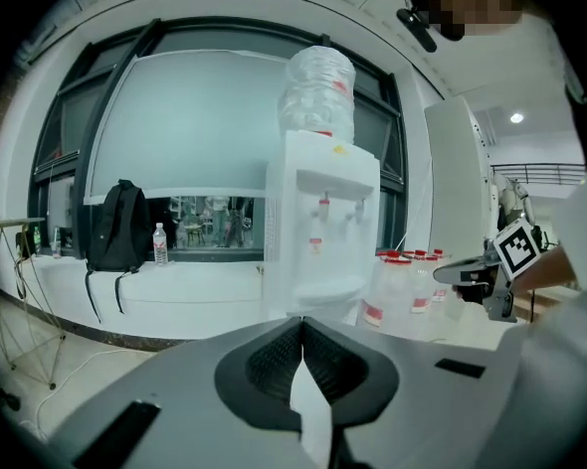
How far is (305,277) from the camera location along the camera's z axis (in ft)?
1.238

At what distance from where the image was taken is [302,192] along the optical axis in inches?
14.04

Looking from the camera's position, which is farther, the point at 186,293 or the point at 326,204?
the point at 186,293

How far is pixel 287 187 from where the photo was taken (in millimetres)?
315

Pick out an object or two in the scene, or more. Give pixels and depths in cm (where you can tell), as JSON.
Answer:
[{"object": "small bottle", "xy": [160, 243], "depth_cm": 63.1}, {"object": "black backpack", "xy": [114, 228]}, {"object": "white ledge", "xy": [209, 289], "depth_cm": 53.6}]

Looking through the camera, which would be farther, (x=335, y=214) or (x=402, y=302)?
(x=402, y=302)

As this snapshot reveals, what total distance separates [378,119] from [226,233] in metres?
1.777

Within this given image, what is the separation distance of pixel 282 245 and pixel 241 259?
1.983 feet

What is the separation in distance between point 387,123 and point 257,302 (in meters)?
1.980

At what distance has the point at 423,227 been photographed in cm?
104.9

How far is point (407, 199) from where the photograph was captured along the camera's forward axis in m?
1.195

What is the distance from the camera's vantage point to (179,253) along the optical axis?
2.451 feet

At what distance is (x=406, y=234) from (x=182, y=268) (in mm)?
1709

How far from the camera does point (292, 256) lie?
1.095 ft

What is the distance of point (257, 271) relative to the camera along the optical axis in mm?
690

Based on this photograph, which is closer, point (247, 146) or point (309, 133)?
point (309, 133)

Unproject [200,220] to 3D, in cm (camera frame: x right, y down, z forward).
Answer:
(-59.0, -9.5, 87.3)

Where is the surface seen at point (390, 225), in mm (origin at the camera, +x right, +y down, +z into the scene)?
(987, -103, 1370)
